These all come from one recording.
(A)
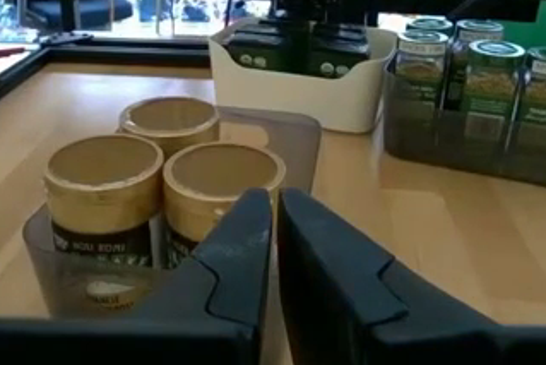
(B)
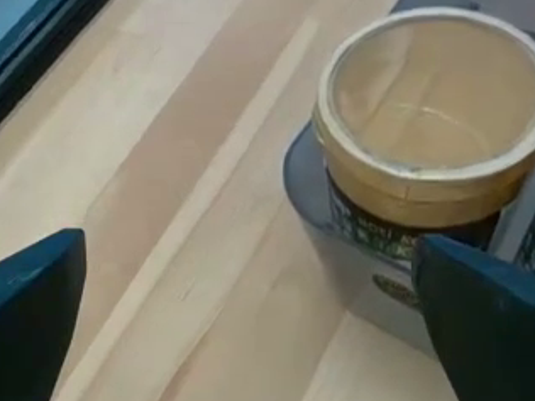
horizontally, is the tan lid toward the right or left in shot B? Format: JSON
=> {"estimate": "right"}
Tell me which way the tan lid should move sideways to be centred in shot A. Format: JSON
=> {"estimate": "right"}
